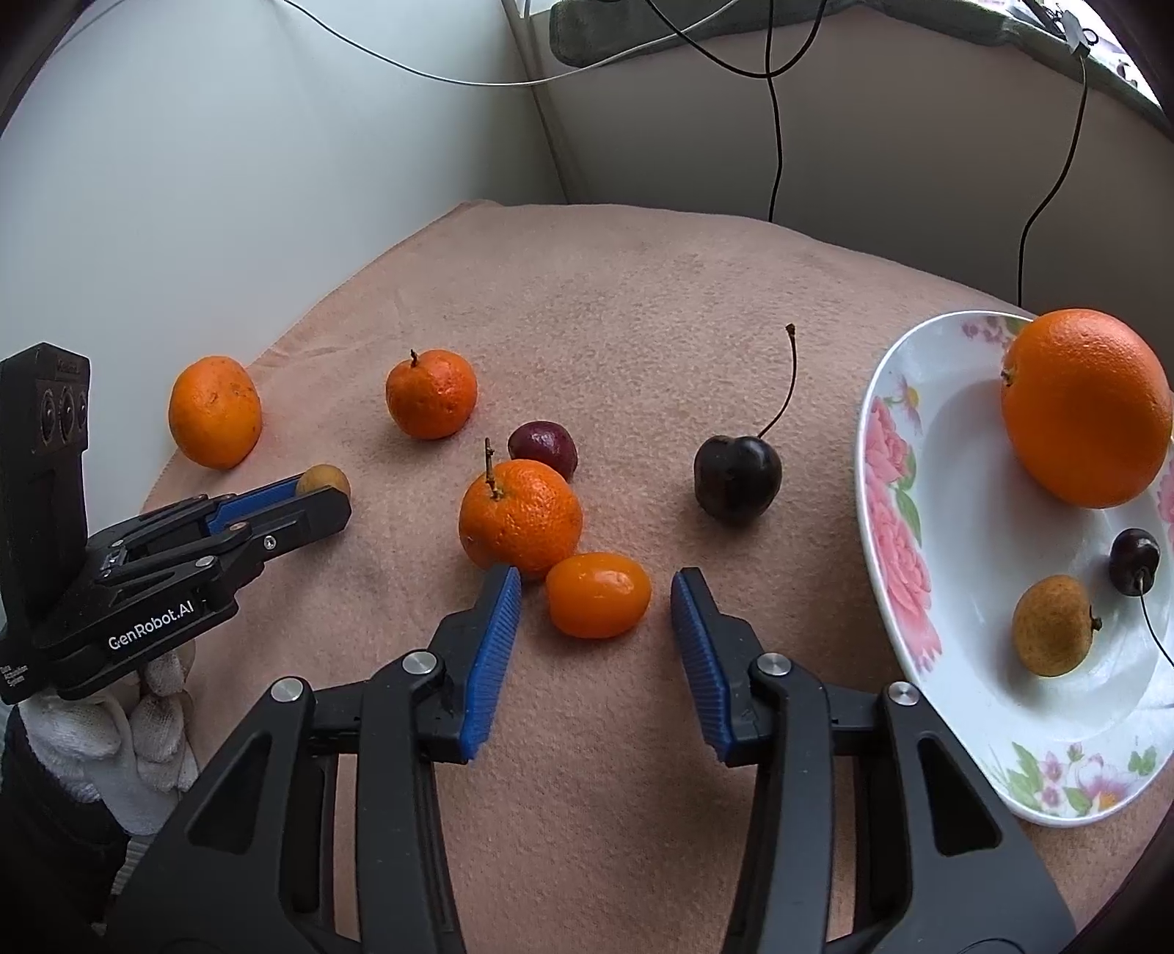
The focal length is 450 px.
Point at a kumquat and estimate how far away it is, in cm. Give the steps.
Pixel: (599, 595)
Opposite edges: (546, 596), (651, 596)
Apparent size = 651 − 546 = 105 px
Physical size ≈ 2.8 cm
Depth = focal length × physical size ÷ apparent size = 450 × 2.8 ÷ 105 = 12.0 cm
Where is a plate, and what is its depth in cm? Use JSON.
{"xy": [892, 514], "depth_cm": 9.5}
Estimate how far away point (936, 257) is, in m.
0.26
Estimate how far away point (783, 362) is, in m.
0.17
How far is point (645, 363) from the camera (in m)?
0.18
